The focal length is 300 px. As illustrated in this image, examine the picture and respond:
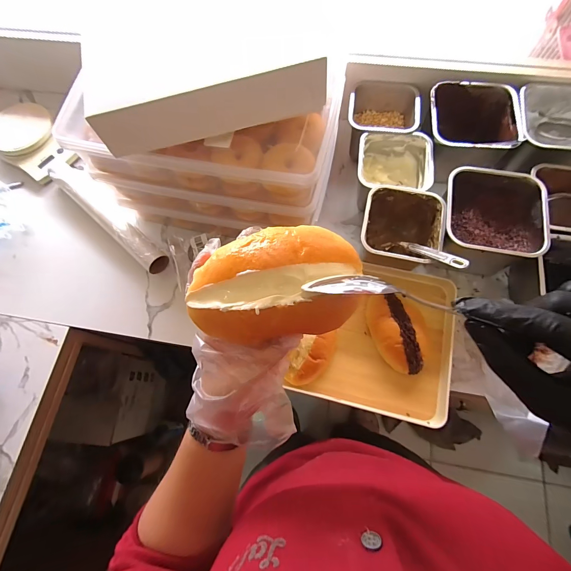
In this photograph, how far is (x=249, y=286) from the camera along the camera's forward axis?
0.210 m

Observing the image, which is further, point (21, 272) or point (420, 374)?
point (21, 272)

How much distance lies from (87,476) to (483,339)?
1186mm

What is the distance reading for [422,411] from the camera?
1.499 ft

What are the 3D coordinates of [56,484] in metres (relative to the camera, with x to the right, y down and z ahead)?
(-0.669, 0.580, 0.887)

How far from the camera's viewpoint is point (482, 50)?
5.701ft

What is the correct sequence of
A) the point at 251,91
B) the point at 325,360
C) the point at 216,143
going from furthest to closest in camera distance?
the point at 325,360
the point at 216,143
the point at 251,91

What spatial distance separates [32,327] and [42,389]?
11.1 centimetres

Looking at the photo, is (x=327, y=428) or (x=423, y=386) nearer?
(x=423, y=386)

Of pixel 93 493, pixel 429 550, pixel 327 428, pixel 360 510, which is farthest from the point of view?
pixel 327 428

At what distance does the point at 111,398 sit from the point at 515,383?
979 mm

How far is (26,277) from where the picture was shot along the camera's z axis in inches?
21.94

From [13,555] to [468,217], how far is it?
1311mm

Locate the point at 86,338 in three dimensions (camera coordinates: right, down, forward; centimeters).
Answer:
(-37.1, 9.8, 56.7)

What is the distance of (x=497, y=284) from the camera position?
0.520 metres

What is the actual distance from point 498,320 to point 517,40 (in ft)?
8.034

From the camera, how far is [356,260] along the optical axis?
0.220 metres

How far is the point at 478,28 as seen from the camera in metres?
1.836

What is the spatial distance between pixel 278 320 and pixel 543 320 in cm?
14.5

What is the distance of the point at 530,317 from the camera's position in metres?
0.160

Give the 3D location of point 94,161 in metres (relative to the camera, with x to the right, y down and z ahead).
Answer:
(-0.281, -0.182, 0.447)

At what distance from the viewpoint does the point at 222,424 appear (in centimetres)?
24.5

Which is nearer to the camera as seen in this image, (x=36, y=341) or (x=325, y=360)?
(x=325, y=360)
